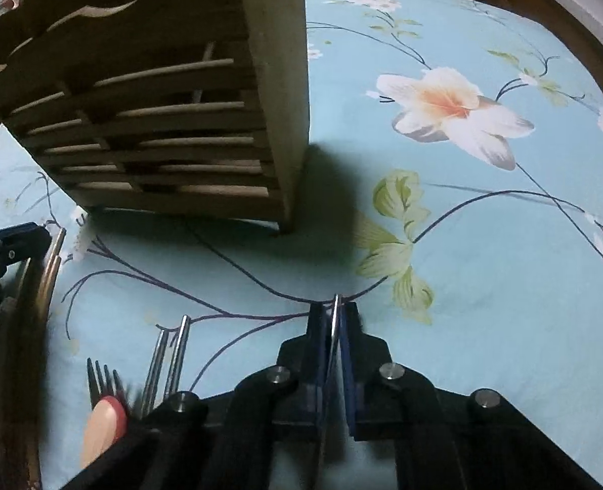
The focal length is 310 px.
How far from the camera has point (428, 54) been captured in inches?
8.12

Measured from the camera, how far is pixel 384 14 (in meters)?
0.245

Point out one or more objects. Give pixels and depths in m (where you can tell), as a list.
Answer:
- blue floral tablecloth (499, 240): 0.130 m
- dark fork (102, 379): 0.120 m
- slatted wooden utensil holder (170, 99): 0.086 m
- pink-handled utensil (99, 432): 0.095 m
- thin flat metal utensil (333, 326)

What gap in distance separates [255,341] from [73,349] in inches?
4.18

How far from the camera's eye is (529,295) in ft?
0.380

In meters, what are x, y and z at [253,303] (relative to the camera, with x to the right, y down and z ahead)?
(-0.021, 0.025, 0.132)

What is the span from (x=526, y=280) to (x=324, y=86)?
172 millimetres

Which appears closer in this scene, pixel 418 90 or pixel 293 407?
pixel 293 407

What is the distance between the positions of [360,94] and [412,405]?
183 millimetres

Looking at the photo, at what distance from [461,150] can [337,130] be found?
0.242ft

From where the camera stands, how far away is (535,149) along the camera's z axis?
0.502 ft

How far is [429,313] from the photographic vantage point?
0.120 m

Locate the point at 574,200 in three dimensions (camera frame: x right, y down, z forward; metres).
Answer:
(0.165, -0.026, 0.134)

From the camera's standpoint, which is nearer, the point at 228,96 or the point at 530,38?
the point at 228,96

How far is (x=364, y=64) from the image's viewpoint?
0.202m

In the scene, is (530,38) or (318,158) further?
(530,38)

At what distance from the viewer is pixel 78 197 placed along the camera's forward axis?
0.151m

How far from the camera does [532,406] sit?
0.309 ft
